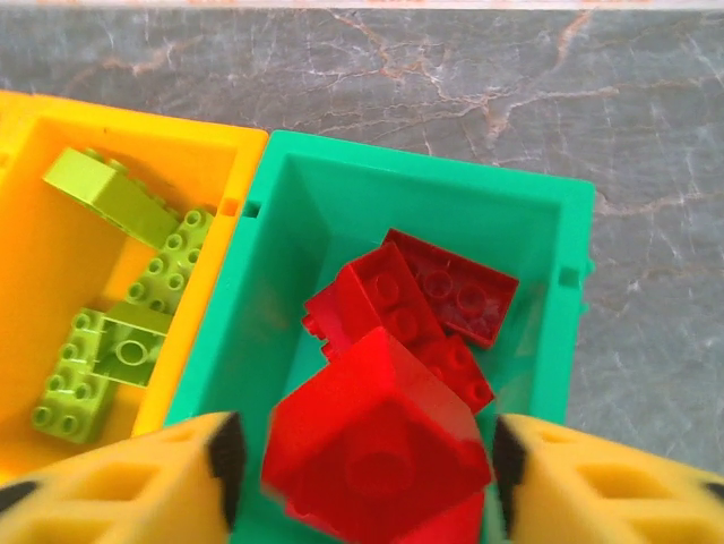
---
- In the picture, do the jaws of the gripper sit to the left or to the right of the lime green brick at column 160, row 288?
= right
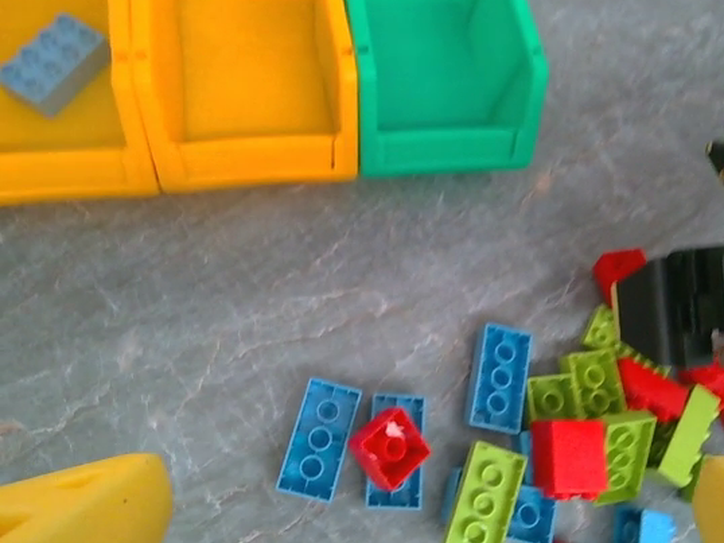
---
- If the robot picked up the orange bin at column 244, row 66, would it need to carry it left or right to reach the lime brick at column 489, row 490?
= right
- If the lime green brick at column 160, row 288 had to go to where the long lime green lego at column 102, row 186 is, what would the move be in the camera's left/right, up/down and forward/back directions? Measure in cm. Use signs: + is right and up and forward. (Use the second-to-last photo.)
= -0.6, 4.7, -4.2
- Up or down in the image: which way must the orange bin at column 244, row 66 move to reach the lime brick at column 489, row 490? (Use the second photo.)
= down
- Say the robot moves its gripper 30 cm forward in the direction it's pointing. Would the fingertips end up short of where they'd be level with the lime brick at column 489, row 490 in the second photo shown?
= No.
